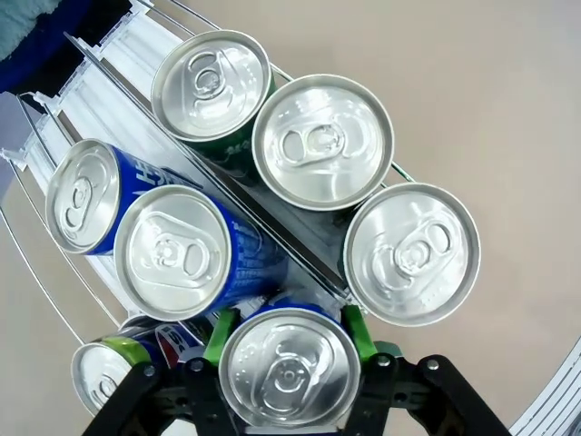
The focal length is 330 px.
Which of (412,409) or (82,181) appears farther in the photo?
(82,181)

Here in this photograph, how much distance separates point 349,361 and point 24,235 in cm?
37.7

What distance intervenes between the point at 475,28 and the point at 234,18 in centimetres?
24.1

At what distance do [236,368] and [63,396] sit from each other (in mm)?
332

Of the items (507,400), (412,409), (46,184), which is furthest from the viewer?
(46,184)

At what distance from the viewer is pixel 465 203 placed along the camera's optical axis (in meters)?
0.247

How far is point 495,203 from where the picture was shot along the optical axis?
244mm

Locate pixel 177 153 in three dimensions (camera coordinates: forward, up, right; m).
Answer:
(0.266, 0.058, -0.098)

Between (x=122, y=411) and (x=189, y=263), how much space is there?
5.9cm

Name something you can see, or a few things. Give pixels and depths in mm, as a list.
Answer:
- blue silver-topped can [289, 368]: 106 mm

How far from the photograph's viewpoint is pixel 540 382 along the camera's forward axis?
0.229m

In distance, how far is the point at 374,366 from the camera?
3.95 inches

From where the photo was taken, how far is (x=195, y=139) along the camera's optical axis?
4.85 inches

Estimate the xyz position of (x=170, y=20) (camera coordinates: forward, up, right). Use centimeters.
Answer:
(28.0, 20.8, -12.7)

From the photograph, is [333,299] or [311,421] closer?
[311,421]

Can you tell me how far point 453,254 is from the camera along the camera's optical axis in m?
0.110

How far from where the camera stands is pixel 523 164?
0.243m

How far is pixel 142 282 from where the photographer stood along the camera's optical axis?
0.118m
